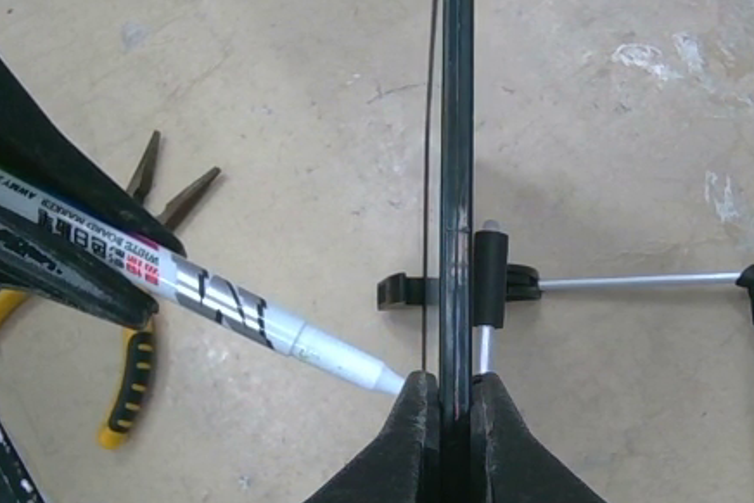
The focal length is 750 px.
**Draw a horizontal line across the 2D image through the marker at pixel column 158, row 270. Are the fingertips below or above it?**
Below.

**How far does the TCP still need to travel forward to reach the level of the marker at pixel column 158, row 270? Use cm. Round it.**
Roughly 4cm.

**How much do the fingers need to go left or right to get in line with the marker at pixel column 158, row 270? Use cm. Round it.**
7cm to the left.

